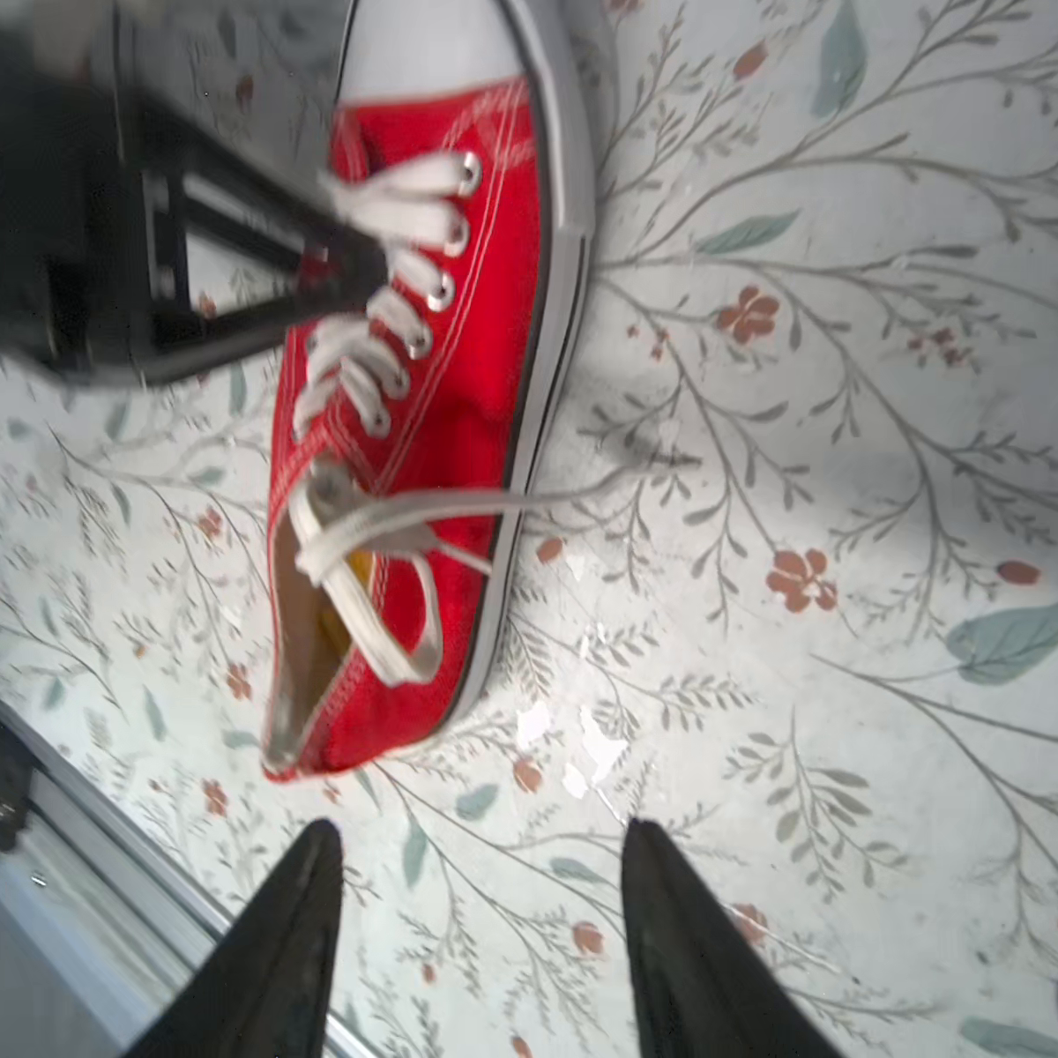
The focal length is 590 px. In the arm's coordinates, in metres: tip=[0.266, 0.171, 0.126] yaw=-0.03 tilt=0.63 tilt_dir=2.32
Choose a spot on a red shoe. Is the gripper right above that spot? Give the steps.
Red shoe: at (446, 368)
Spot straight below the gripper: (649, 671)
Offset right in the picture ≈ -0.052 m
Offset up in the picture ≈ 0.090 m
Picture right, in the arm's axes = (cos(yaw), sin(yaw)) = (cos(-0.03), sin(-0.03)) = (1.000, -0.030)
Picture up, in the arm's axes = (-sin(yaw), cos(yaw)) = (0.030, 1.000)
Move = offset right × picture right + offset up × picture up = -0.052 × (1.000, -0.030) + 0.090 × (0.030, 1.000) = (-0.049, 0.092) m
Goal = tip + move = (0.266, 0.171) + (-0.049, 0.092) = (0.217, 0.263) m
Length of the move = √((-0.049)² + 0.092²) = 0.104 m
Lined up (within 0.02 m)? 0.104 ≥ 0.02, so no
